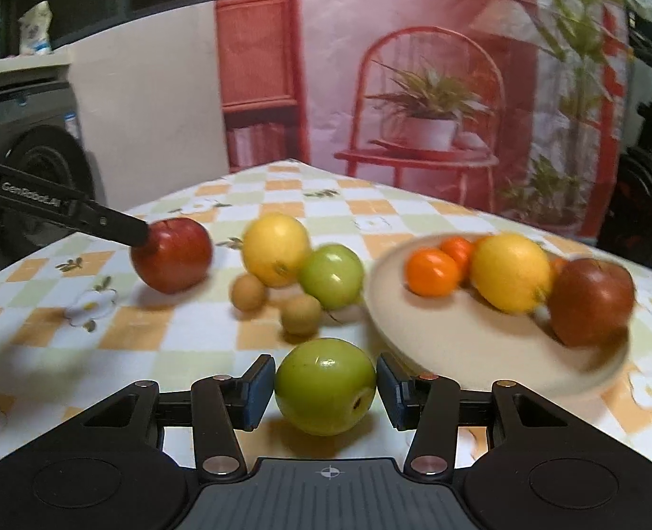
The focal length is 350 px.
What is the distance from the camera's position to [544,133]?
0.844 meters

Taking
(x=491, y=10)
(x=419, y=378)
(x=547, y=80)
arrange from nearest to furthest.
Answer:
(x=419, y=378) → (x=491, y=10) → (x=547, y=80)

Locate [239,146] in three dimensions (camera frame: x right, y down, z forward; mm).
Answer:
(-218, -300, 842)

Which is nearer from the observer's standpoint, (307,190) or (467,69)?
(307,190)

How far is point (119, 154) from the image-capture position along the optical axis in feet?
3.632

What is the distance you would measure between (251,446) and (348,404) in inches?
2.58

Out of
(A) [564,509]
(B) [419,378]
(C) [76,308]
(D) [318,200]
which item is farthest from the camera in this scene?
(D) [318,200]

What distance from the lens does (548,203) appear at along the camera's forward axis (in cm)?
94.9

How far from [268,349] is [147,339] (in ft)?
0.300

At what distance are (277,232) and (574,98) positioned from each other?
1056 millimetres

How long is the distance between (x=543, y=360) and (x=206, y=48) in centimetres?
122.9

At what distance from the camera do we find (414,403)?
0.312 feet

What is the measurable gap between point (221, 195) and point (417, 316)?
36.7 cm

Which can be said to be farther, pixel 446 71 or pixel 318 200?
pixel 446 71

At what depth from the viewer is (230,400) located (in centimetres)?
9.6

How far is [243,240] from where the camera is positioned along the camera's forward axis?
0.268 metres

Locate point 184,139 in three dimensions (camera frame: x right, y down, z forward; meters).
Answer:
(-0.493, -0.443, 1.116)

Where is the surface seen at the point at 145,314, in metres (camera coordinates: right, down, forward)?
(-0.143, 0.038, 0.252)

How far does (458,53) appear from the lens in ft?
2.435

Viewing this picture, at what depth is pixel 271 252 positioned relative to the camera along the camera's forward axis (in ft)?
0.822

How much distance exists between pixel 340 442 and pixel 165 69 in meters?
1.255

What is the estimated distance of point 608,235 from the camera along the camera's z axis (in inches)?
39.45

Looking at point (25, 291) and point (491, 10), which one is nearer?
point (25, 291)
